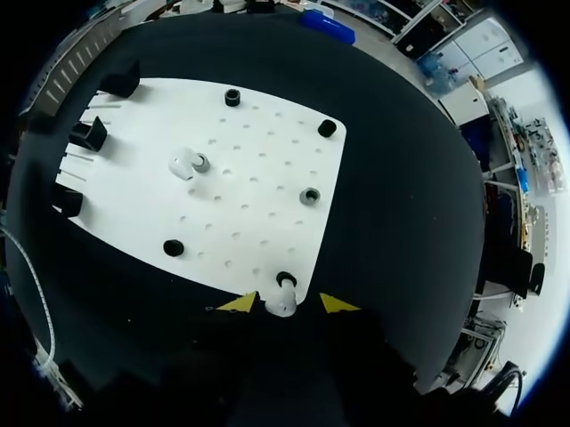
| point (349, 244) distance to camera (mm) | 150 |
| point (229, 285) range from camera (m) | 0.122 |
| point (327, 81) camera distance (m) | 0.155 |
